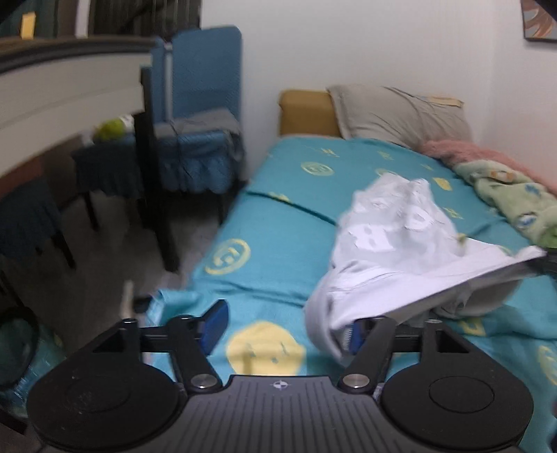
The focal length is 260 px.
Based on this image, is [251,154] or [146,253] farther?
[251,154]

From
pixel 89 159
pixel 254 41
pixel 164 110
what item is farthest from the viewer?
pixel 164 110

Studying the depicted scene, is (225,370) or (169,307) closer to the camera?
(225,370)

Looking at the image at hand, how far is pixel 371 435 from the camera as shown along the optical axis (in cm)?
4.0

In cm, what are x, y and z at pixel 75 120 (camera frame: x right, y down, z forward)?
(-38.6, -23.0, 32.8)

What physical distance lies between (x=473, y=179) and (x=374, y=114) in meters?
0.46

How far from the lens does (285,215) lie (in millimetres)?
446

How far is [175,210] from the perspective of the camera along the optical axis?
3.927 ft

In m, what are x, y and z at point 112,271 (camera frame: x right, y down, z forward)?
(-0.663, 0.112, 0.861)

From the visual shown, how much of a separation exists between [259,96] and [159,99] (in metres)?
0.51

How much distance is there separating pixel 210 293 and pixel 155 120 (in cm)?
119.3

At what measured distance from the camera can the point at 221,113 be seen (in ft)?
3.46

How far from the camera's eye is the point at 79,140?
3.054ft

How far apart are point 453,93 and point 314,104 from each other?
0.75 metres

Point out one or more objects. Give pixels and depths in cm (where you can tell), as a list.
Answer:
- dark table leg [156,194]: 70.0 cm
- grey pillow [400,115]: 87.8 cm
- teal bed sheet [278,251]: 36.7 cm
- white garment [393,244]

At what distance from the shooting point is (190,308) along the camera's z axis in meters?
0.27

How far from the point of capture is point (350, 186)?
0.56 meters

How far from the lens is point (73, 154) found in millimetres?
831
